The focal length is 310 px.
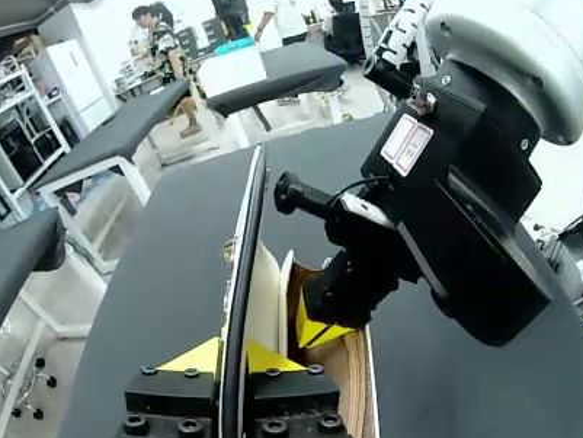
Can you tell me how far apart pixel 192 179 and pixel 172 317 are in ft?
1.38

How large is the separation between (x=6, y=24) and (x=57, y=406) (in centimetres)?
508.0

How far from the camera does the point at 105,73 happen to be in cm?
391.1

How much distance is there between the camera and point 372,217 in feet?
0.45

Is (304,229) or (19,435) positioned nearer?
(304,229)

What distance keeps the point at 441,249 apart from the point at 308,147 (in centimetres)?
63.6

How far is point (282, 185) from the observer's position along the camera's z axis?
140 mm

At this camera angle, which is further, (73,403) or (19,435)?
(19,435)

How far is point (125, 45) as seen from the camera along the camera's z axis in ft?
13.50

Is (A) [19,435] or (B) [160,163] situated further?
(B) [160,163]

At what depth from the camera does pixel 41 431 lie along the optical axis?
83.9cm

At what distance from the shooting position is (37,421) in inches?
34.78

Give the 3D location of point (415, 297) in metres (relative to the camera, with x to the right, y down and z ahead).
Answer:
(0.153, 0.091, 0.345)

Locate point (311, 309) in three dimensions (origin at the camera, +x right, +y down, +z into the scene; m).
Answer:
(0.014, 0.055, 0.184)

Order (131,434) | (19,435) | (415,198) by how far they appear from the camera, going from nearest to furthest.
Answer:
1. (131,434)
2. (415,198)
3. (19,435)

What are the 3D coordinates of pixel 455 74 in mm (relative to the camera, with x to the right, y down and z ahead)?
(78, -64, 115)

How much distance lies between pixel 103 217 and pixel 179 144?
135.8 centimetres

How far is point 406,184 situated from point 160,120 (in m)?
1.82

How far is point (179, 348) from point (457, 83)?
0.40m

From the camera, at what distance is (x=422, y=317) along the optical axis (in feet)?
1.05

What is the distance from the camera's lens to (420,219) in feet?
0.37

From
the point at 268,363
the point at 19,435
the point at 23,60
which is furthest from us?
the point at 23,60

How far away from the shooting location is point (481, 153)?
0.332 feet
